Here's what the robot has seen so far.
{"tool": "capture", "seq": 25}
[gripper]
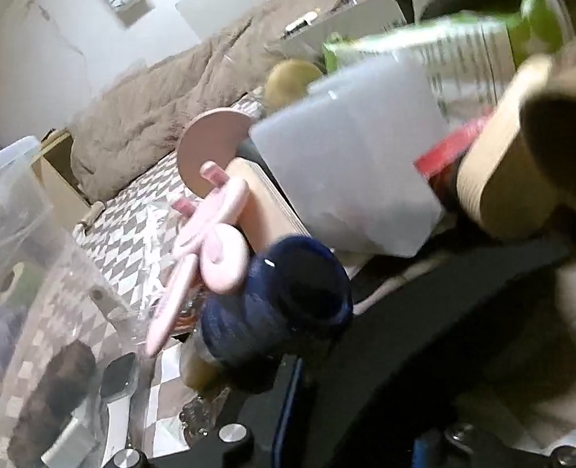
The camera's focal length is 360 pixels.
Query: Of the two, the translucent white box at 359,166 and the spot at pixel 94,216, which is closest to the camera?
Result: Pretty sure it's the translucent white box at 359,166.
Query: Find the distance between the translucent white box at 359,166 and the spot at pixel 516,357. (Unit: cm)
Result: It comes to 10.0 centimetres.
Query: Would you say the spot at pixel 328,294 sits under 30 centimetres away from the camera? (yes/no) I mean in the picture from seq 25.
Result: yes
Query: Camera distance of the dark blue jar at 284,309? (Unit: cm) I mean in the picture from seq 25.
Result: Looks like 13.8 centimetres.
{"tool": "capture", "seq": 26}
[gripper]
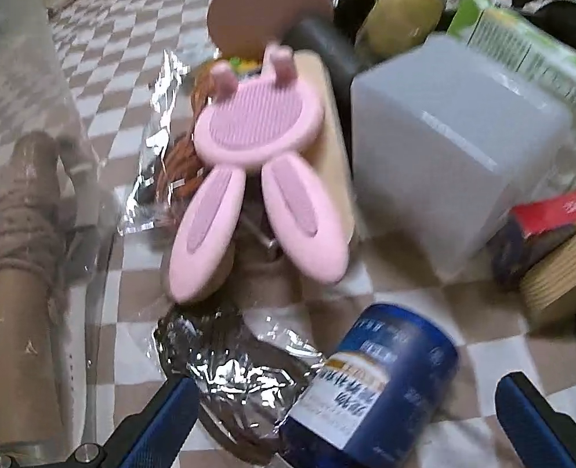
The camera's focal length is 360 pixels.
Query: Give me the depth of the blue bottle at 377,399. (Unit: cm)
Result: 11.4 centimetres.
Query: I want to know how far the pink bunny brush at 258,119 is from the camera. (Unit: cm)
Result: Roughly 18.8 centimetres.
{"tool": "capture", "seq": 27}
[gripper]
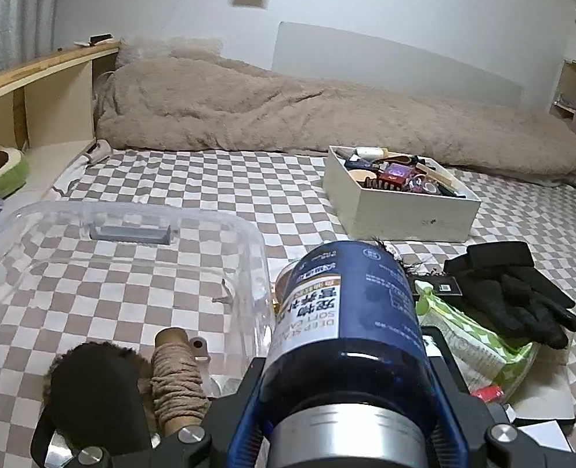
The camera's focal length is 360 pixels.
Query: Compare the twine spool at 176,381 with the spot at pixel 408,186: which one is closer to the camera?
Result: Should be the twine spool at 176,381.
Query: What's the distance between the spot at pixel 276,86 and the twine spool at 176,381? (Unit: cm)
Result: I'd say 101.0 centimetres.
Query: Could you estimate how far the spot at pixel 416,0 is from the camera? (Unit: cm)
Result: Estimated at 114.1 centimetres.
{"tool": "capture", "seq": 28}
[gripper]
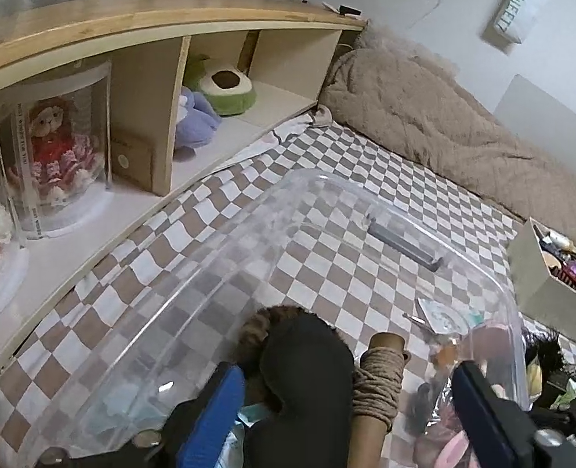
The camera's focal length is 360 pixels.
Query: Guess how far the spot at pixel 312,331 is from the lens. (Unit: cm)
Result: I'd say 36.3 centimetres.
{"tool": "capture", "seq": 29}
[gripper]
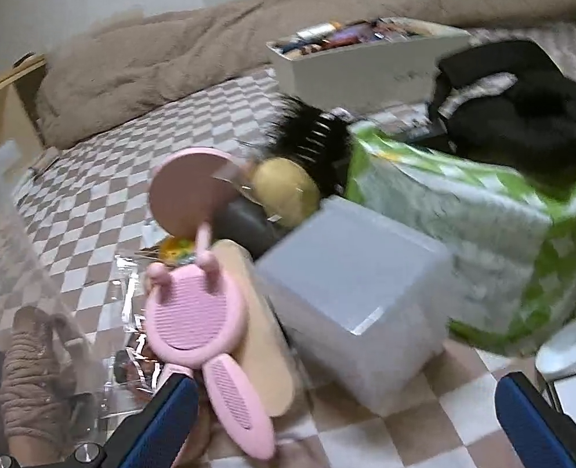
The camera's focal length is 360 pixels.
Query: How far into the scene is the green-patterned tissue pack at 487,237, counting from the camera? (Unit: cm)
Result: Its depth is about 18.4 centimetres.
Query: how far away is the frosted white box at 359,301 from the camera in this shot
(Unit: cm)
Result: 16.0 centimetres or so.
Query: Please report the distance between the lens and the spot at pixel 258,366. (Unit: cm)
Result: The depth is 21.4 centimetres.
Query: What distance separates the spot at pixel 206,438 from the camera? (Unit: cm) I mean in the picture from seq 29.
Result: About 20.8 centimetres.
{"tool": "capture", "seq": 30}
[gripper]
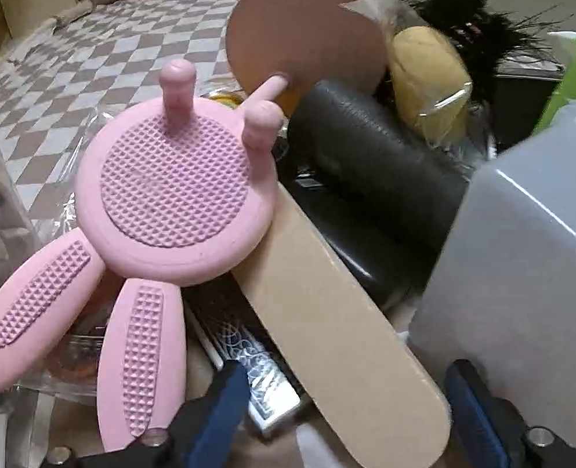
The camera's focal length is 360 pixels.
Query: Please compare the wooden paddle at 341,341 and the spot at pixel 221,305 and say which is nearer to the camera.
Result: It's the wooden paddle at 341,341.
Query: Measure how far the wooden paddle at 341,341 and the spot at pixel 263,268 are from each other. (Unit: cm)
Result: Just about 3.9 centimetres.
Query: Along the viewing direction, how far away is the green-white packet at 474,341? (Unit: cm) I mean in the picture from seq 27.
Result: Depth: 37.1 centimetres.
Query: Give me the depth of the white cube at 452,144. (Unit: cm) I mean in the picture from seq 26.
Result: Looks like 12.5 centimetres.
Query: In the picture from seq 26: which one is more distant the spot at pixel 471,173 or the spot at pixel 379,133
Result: The more distant is the spot at pixel 379,133.
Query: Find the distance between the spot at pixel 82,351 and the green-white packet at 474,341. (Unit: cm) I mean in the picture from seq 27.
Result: Straight line: 44.3 centimetres.
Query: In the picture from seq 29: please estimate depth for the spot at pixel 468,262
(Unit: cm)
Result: Around 19.6 centimetres.
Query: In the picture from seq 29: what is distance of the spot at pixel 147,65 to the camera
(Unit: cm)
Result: Looks like 84.4 centimetres.
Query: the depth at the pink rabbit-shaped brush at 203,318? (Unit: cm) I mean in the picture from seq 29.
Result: 22.7 centimetres.
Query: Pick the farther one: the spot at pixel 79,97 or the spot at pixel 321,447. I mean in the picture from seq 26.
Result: My answer is the spot at pixel 79,97.
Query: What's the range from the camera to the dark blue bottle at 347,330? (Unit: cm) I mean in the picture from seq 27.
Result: The depth is 8.7 centimetres.
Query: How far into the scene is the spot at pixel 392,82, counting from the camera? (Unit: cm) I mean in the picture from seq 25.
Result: 14.8 centimetres.
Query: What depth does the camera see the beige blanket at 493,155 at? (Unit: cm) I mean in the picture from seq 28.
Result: About 99.2 centimetres from the camera.
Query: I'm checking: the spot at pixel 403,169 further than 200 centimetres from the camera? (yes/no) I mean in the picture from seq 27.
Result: no
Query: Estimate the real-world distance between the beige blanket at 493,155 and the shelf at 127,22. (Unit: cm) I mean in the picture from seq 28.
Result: Looks like 107.6 centimetres.
